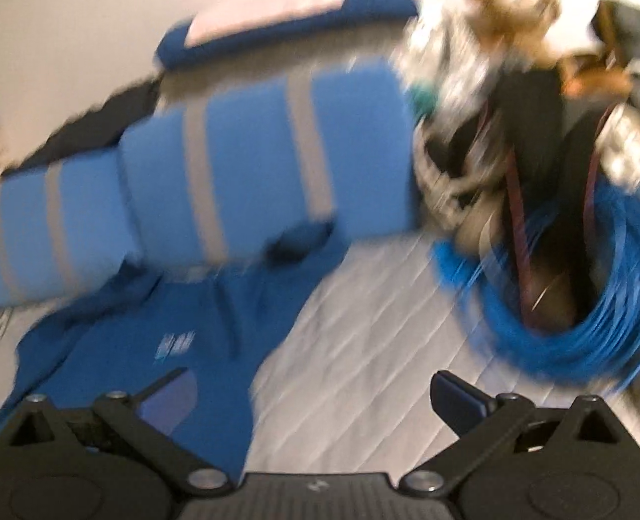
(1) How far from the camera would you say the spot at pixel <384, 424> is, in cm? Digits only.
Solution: 38
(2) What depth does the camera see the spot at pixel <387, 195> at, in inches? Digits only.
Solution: 26
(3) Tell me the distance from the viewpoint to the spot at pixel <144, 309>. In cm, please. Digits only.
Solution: 63
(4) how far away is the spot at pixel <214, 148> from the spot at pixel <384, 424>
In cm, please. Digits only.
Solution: 53
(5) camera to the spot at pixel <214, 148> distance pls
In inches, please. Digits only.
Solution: 25
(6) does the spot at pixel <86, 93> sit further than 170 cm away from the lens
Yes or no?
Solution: no
